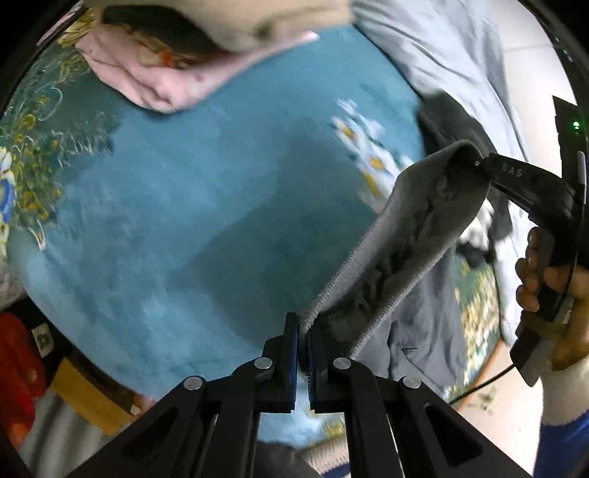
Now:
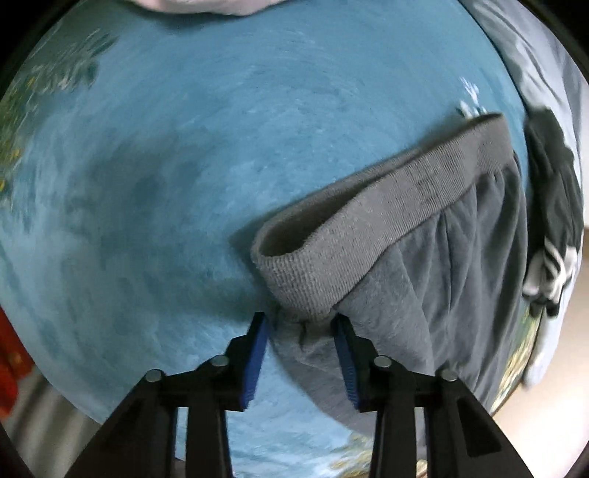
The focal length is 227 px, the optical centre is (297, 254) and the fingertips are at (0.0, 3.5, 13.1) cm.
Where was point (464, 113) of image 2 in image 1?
[337, 125]
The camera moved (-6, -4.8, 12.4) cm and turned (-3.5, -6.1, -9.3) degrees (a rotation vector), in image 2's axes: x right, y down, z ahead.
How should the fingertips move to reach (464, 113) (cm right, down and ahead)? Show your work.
Same point in image 1: (337, 125)
Lens distortion: too large to triangulate
Estimated depth ≈ 14.4 cm
Right of the camera ≈ 16.6 cm
Down from the camera ≈ -14.0 cm
From the fingertips = (right, down, depth) − fingertips = (16.6, -14.0, 14.4) − (0.0, 3.5, 13.1) = (16.6, -17.5, 1.3) cm
Between the fingers? no
